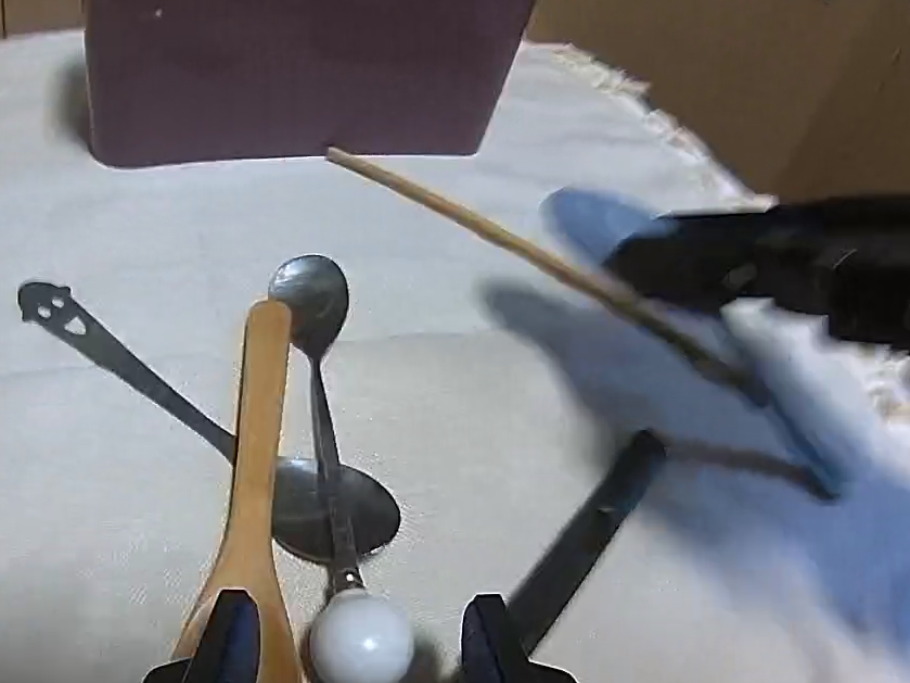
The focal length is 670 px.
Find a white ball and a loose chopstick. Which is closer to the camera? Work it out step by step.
White ball: at (360, 643), depth ≈ 13.1 cm
Loose chopstick: at (507, 237), depth ≈ 24.7 cm
Comparison: 13.1 < 24.7
Closer to the camera: white ball
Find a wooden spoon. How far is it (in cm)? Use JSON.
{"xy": [257, 525], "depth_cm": 15.4}
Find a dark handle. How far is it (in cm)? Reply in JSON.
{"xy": [588, 530], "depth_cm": 17.3}
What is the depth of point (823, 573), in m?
0.180
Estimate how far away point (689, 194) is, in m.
0.310
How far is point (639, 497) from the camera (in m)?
0.183
